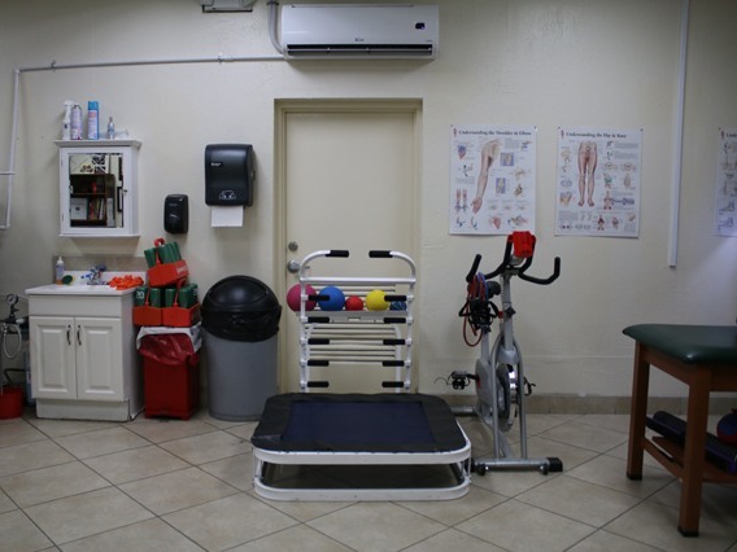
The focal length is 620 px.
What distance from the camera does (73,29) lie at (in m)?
4.35

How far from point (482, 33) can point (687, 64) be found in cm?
144

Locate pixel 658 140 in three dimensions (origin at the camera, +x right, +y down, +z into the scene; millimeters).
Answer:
(2036, -953, 4409)

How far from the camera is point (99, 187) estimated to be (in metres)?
4.31

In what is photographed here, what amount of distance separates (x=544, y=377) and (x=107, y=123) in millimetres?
3626

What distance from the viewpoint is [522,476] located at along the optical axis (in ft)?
10.9

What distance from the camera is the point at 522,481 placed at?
325 centimetres

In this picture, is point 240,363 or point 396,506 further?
point 240,363

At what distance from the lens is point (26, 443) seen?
144 inches

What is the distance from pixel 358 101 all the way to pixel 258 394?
85.1 inches

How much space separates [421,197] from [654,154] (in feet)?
5.46

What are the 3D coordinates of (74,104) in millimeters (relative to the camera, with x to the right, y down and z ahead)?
(-2075, -1213, 4316)

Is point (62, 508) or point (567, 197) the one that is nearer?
point (62, 508)

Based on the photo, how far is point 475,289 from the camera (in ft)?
11.9

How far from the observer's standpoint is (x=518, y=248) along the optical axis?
3300 millimetres

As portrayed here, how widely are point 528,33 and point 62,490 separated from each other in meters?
4.02

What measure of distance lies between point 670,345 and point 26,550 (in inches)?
113

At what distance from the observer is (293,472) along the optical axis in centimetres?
326

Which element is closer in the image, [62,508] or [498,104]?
[62,508]

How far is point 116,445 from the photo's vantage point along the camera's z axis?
3.67m

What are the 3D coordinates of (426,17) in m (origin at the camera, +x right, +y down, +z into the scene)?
(0.39, -1.74, 4.17)
